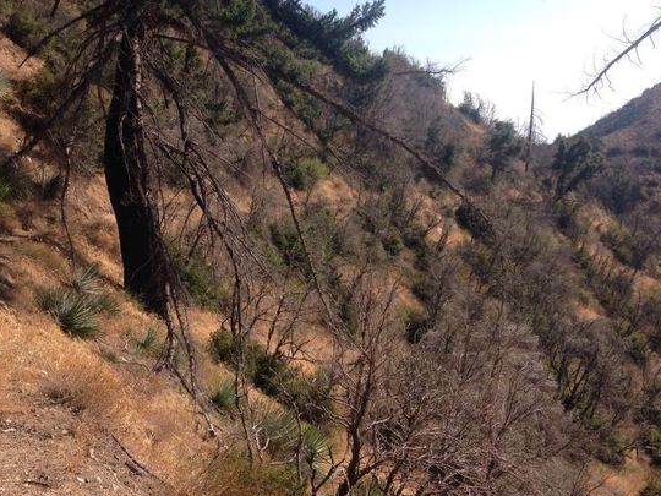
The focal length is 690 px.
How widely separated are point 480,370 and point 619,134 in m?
66.5

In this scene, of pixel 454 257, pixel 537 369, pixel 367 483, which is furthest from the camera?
pixel 454 257

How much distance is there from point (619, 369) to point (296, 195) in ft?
44.3

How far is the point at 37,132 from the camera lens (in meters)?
7.50

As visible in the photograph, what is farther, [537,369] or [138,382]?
[537,369]

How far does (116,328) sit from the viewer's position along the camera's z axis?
10077 millimetres

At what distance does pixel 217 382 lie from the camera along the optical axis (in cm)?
1025

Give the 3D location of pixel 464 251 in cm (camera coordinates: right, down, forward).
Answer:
(540, 14, 2845)

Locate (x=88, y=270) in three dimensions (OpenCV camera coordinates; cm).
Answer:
(-386, 35, 1074)

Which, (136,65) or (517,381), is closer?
(136,65)

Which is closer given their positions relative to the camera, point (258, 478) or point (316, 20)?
point (258, 478)

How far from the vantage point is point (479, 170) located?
42.3m

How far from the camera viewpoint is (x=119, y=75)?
8.46 m

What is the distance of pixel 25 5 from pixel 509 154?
123 ft

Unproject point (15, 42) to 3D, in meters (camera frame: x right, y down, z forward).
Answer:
(-8.76, -5.72, 18.41)

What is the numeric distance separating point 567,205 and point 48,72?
3755 cm

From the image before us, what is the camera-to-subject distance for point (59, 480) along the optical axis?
4.73m

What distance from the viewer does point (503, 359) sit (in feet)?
33.5

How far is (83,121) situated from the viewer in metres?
14.9

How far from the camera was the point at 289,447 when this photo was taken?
753 cm

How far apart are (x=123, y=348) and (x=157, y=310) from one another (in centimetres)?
131

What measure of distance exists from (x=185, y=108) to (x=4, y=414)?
3.60 meters

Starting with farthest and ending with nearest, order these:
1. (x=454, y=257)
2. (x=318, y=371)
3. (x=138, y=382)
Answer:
(x=454, y=257) > (x=318, y=371) > (x=138, y=382)
